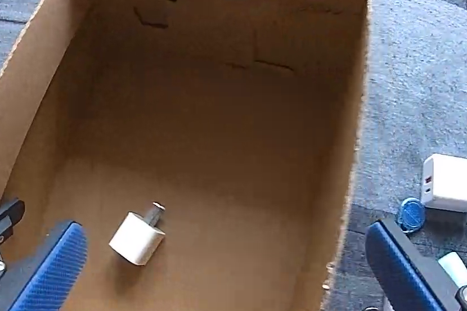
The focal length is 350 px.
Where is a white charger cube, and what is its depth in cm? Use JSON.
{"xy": [452, 180], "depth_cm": 23.6}
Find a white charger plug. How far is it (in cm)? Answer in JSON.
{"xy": [136, 238], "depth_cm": 22.6}
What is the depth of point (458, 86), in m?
0.287
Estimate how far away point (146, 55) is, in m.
0.309
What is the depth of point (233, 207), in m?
0.256
